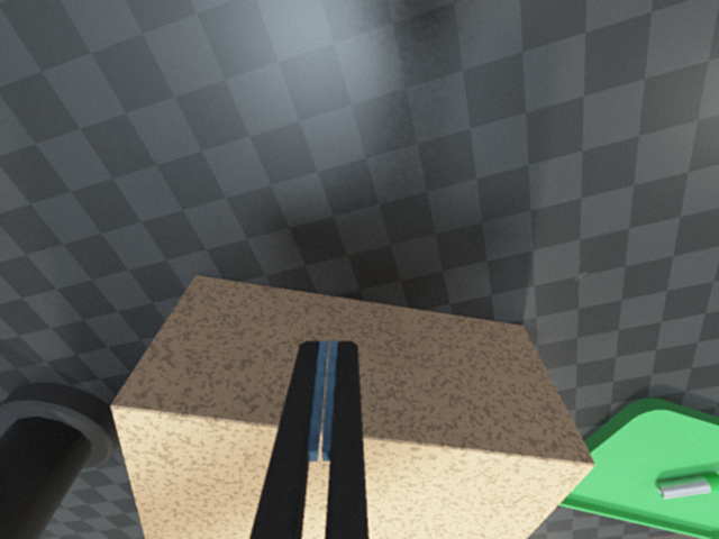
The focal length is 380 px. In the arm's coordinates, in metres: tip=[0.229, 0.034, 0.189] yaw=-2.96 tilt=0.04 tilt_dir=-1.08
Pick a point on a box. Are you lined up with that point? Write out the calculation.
Box: pixel (425, 414)
Where the gripper would land: (343, 212)
Offset right in the image: about 0.041 m
Offset up in the image: about -0.068 m
Image right, in the arm's axes = (cos(yaw), sin(yaw)) = (cos(-2.96), sin(-2.96)) = (-0.984, -0.181)
Image up, in the arm's axes = (-sin(yaw), cos(yaw)) = (0.181, -0.984)
Move = offset right * image right + offset up * image up = 0.041 * (-0.984, -0.181) + (-0.068) * (0.181, -0.984) = (-0.053, 0.059) m
New position = tip + move = (0.229, 0.034) + (-0.053, 0.059) = (0.176, 0.093) m
Length of the move = sqrt((-0.053)^2 + 0.059^2) = 0.079 m
Lined up (within 0.02 m)? 0.079 >= 0.02, so no
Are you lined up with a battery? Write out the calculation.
Battery: pixel (688, 485)
Where the gripper would land: (343, 212)
Offset right in the image: about 0.304 m
Offset up in the image: about -0.260 m
Image right, in the arm's axes = (cos(yaw), sin(yaw)) = (cos(-2.96), sin(-2.96)) = (-0.984, -0.181)
Image up, in the arm's axes = (-sin(yaw), cos(yaw)) = (0.181, -0.984)
Move = offset right * image right + offset up * image up = 0.304 * (-0.984, -0.181) + (-0.260) * (0.181, -0.984) = (-0.346, 0.201) m
New position = tip + move = (0.229, 0.034) + (-0.346, 0.201) = (-0.117, 0.235) m
Length of the move = sqrt((-0.346)^2 + 0.201^2) = 0.400 m
Lined up (within 0.02 m)? 0.400 >= 0.02, so no
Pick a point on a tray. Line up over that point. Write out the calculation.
Tray: pixel (651, 463)
Where the gripper would land: (343, 212)
Offset right in the image: about 0.269 m
Offset up in the image: about -0.242 m
Image right, in the arm's axes = (cos(yaw), sin(yaw)) = (cos(-2.96), sin(-2.96)) = (-0.984, -0.181)
Image up, in the arm's axes = (-sin(yaw), cos(yaw)) = (0.181, -0.984)
Move = offset right * image right + offset up * image up = 0.269 * (-0.984, -0.181) + (-0.242) * (0.181, -0.984) = (-0.308, 0.189) m
New position = tip + move = (0.229, 0.034) + (-0.308, 0.189) = (-0.079, 0.223) m
Length of the move = sqrt((-0.308)^2 + 0.189^2) = 0.361 m
Lined up before the move (within 0.02 m)? 0.361 >= 0.02, so no
